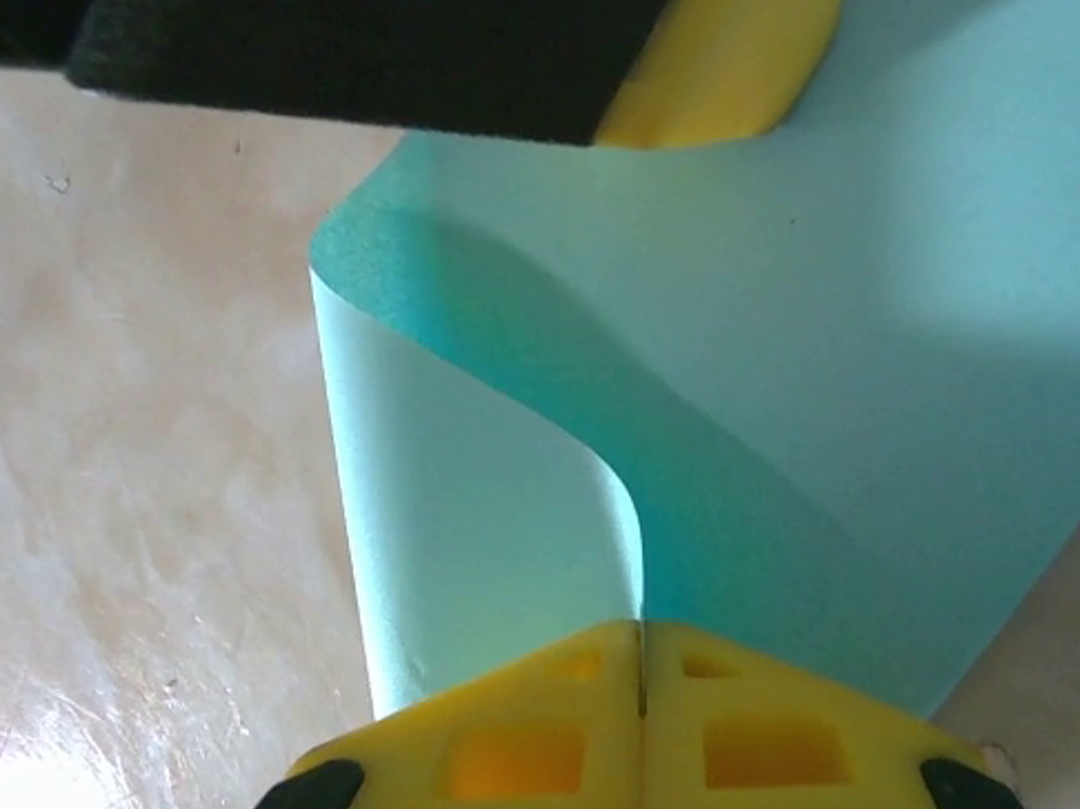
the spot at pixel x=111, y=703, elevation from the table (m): 0.000
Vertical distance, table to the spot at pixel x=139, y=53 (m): 0.064
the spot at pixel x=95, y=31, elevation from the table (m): 0.065
